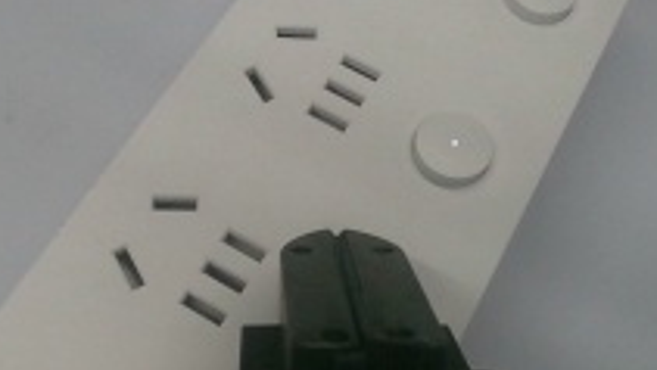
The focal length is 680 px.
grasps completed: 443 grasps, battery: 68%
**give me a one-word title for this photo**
outlets

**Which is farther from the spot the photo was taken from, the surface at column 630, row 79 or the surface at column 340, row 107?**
That's the surface at column 630, row 79.

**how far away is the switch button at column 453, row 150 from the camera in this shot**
Somewhere near 4.9 inches.

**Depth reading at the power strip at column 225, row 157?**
About 4.7 inches.

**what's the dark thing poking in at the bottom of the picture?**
the gripper's jaws

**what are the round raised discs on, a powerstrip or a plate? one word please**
powerstrip

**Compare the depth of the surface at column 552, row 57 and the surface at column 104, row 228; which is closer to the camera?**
The surface at column 104, row 228 is nearer the lens.

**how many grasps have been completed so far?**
443 grasps have been completed so far.

